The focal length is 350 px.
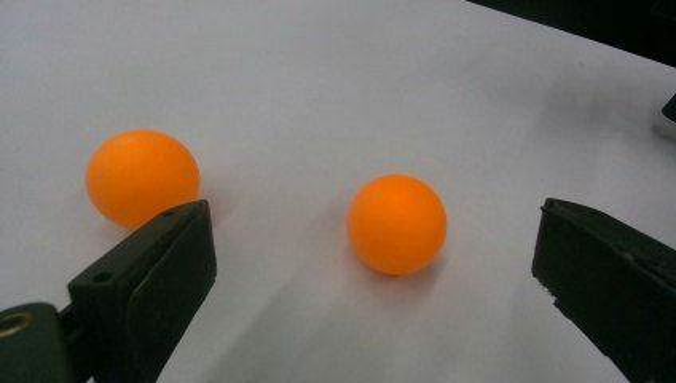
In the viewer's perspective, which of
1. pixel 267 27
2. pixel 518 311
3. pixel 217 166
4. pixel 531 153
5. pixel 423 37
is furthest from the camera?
pixel 423 37

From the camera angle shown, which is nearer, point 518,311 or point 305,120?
point 518,311

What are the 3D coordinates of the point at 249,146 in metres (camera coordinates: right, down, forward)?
(-0.050, -0.026, 0.194)

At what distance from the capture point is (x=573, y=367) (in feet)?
0.43

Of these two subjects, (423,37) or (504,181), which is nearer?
(504,181)

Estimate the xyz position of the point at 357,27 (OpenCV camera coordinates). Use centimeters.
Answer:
(1.9, -15.8, 33.3)

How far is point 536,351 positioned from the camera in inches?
5.23

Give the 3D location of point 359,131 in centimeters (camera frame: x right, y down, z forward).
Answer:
(1.3, -3.8, 21.7)

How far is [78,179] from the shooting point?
16.3cm

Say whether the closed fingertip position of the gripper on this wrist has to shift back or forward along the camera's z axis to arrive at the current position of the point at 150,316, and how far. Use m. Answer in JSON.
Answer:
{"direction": "back", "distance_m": 0.050}

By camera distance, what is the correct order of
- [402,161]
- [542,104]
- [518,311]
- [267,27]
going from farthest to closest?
1. [267,27]
2. [542,104]
3. [402,161]
4. [518,311]

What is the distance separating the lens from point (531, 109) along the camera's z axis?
266mm

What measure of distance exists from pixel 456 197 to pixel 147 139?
15.0 centimetres

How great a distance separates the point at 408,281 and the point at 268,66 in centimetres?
19.2

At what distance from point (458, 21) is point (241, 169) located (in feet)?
1.07

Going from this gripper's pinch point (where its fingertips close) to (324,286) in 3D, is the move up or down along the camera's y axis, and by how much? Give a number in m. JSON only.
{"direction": "down", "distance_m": 0.031}

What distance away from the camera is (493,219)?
7.08 inches

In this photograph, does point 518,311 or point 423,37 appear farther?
point 423,37

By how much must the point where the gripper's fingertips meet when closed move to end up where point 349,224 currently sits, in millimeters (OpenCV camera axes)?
(-5, 5, 23)

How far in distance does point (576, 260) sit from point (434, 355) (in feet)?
0.24

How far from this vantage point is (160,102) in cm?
21.1

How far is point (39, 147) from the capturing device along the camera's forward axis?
0.567 feet

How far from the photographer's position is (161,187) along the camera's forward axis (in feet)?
0.42

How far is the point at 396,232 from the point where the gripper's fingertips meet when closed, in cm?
1.8

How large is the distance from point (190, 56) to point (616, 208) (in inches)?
11.68

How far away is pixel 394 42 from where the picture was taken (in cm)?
32.1

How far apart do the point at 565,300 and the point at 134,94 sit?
239 mm
